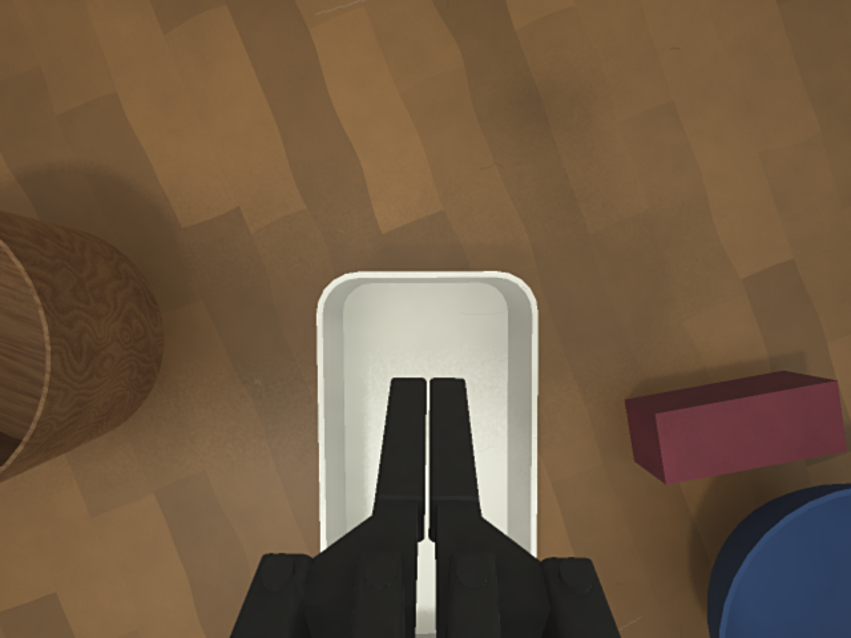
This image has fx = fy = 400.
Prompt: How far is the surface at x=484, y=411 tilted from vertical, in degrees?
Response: 90

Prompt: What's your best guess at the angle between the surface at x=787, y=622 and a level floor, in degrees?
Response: 1

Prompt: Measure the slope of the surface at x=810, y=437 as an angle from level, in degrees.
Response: 0

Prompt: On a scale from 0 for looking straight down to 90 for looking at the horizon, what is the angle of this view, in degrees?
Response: 3

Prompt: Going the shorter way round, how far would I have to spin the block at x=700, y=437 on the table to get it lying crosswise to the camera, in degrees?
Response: 10

